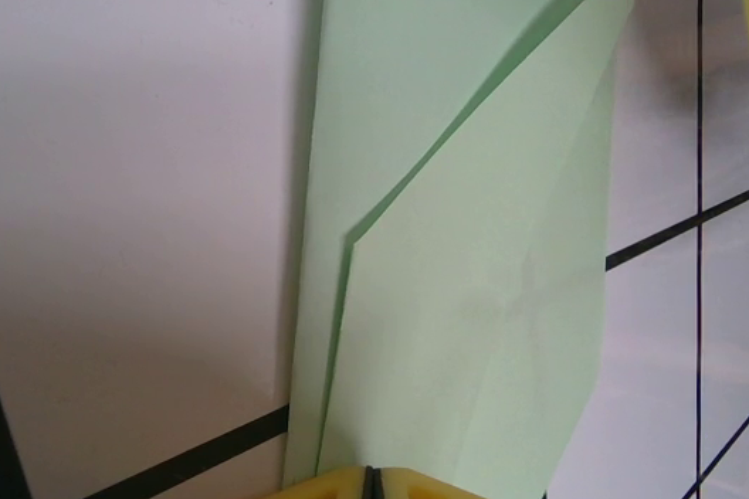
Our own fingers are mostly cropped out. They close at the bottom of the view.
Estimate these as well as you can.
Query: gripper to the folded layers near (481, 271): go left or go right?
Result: right
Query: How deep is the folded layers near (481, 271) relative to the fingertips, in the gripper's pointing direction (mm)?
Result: 33 millimetres
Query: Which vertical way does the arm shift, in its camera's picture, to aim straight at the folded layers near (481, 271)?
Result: up
